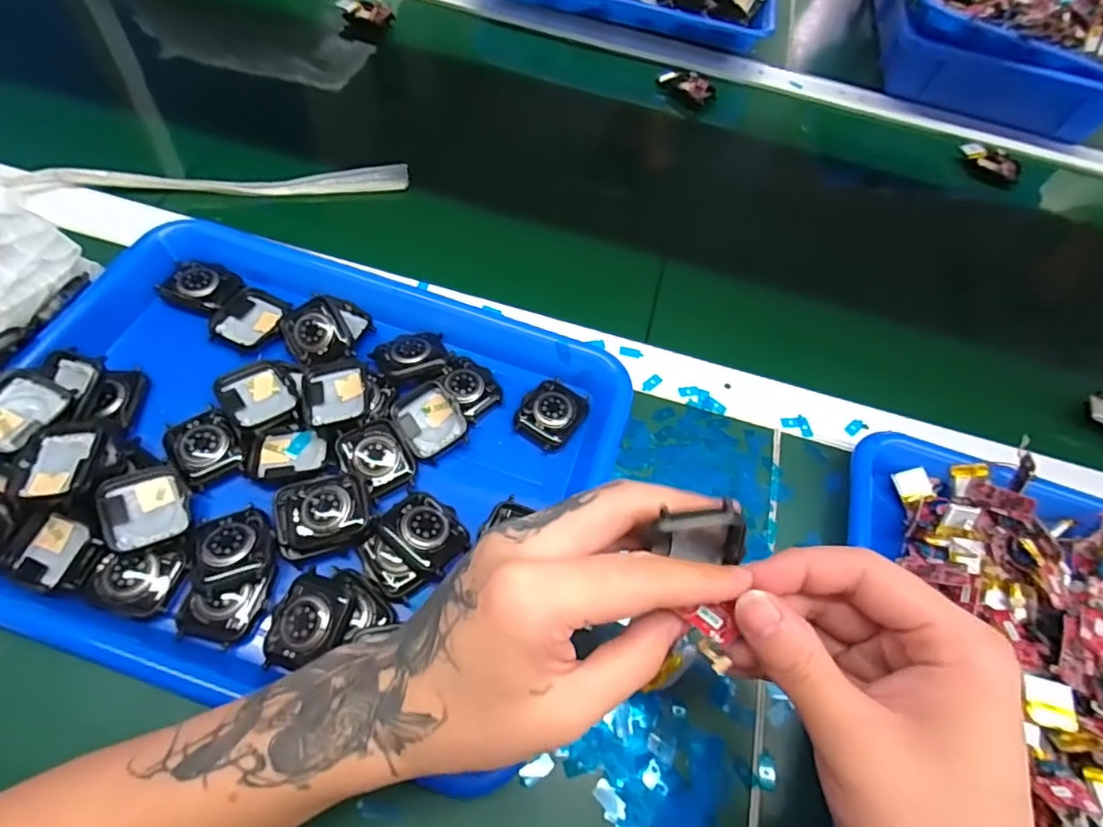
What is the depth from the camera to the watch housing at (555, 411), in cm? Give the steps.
Edges: (567, 387), (532, 440)
True span across the view ~ 4.0 cm
Apparent span = sqrt((567 - 532)**2 + (440 - 387)**2) = 64 px
Focal length ~ 570 px
Distance = focal length * true span / apparent span = 570 * 4.0 / 64 = 35.6 cm
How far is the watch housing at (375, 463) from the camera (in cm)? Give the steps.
Edges: (357, 427), (391, 490)
True span across the view ~ 4.1 cm
Apparent span = sqrt((391 - 357)**2 + (490 - 427)**2) = 72 px
Distance = focal length * true span / apparent span = 570 * 4.1 / 72 = 32.5 cm
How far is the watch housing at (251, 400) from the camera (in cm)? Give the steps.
Edges: (220, 409), (294, 381)
True span across the view ~ 4.6 cm
Apparent span = sqrt((294 - 220)**2 + (409 - 381)**2) = 79 px
Distance = focal length * true span / apparent span = 570 * 4.6 / 79 = 33.2 cm
